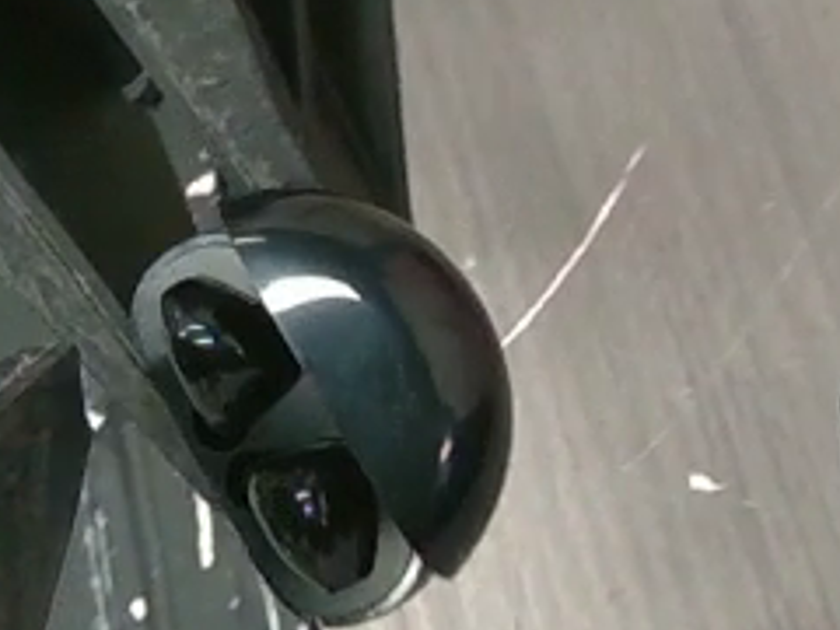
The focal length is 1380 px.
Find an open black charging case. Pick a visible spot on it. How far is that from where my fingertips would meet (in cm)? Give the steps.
Where the fingertips would meet: pixel (461, 377), depth ~ 14.9 cm
Open black charging case: pixel (365, 355), depth ~ 13.7 cm
Ahead = object depth - fingertip depth = 13.7 - 14.9 = -1.2 cm
Right of the fingertips ~ -0.9 cm
Down from the fingertips ~ -0.4 cm
Distance = sqrt(ahead**2 + right**2 + down**2) = sqrt((-1.2)**2 + (-0.9)**2 + (-0.4)**2) = 1.6 cm
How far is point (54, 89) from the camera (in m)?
0.187
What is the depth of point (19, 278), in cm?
16.5
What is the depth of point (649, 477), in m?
0.372
